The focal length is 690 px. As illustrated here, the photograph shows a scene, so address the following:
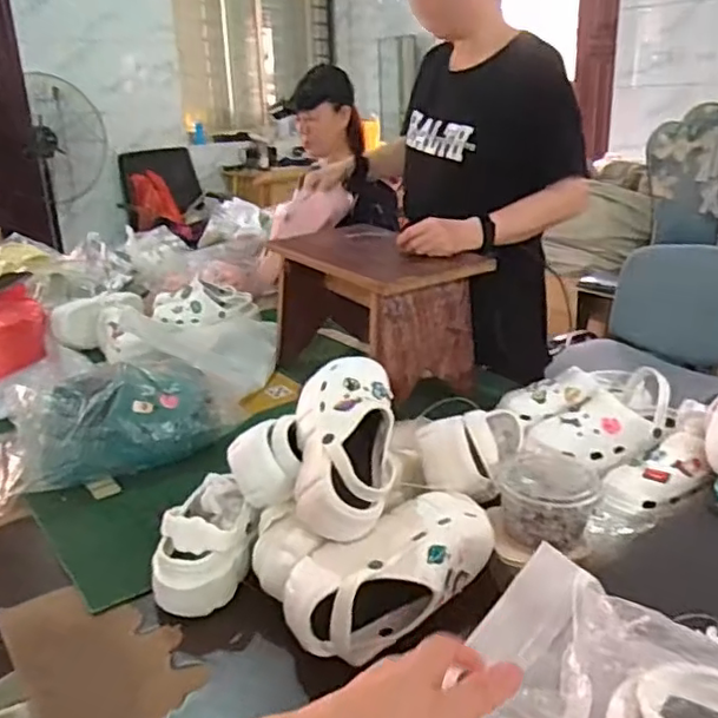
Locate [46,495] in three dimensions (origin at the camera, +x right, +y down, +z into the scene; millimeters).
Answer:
(-445, 194, 982)

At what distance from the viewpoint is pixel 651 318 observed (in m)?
2.055

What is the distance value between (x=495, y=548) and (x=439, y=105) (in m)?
0.899

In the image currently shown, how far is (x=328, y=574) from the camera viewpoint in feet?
2.378

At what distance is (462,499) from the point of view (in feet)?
2.659

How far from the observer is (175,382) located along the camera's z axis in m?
1.114

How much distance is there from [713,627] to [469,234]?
0.756 m

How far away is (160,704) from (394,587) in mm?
258

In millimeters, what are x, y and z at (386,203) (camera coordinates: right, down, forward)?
(67, -388, 1716)

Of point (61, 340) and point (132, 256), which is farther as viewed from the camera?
point (132, 256)

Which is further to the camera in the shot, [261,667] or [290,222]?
[290,222]

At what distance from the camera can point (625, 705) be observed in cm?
47.5

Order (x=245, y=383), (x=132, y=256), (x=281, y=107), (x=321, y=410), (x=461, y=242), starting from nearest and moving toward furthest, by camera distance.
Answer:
(x=321, y=410) → (x=461, y=242) → (x=245, y=383) → (x=281, y=107) → (x=132, y=256)

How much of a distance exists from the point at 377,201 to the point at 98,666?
1258 mm

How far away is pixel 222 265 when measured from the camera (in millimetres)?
1867

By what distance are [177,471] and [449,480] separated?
1.496 feet

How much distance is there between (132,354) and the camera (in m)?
1.350

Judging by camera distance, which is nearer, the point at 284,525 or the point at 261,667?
the point at 261,667

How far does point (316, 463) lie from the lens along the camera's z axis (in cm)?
78.3

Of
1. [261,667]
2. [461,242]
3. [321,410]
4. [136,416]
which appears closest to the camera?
[261,667]

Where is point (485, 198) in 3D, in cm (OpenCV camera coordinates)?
(22.6, -29.0, 124.7)

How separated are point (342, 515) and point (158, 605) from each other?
23.7 cm

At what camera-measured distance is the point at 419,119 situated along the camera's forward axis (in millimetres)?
1399
